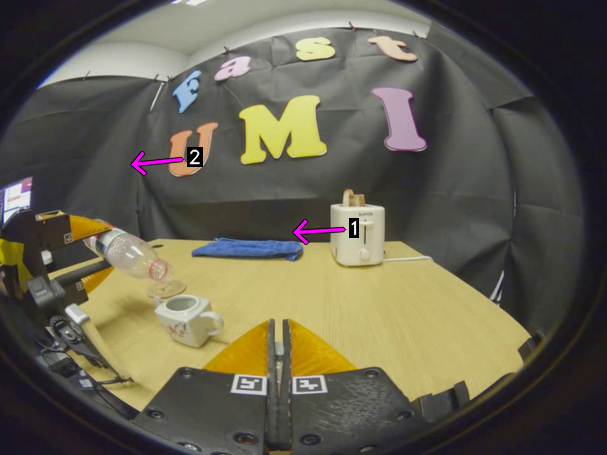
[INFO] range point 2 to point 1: 1119 mm
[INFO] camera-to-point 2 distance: 844 mm
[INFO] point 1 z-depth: 726 mm
